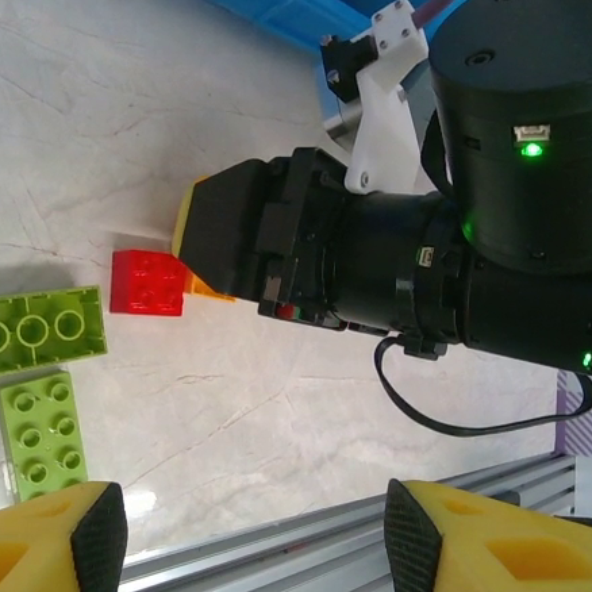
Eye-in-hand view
Q1. How far is the lime green brick at (26, 334) from where the fingertips are? A rough figure will do. Write numbers in words.
A1. six inches

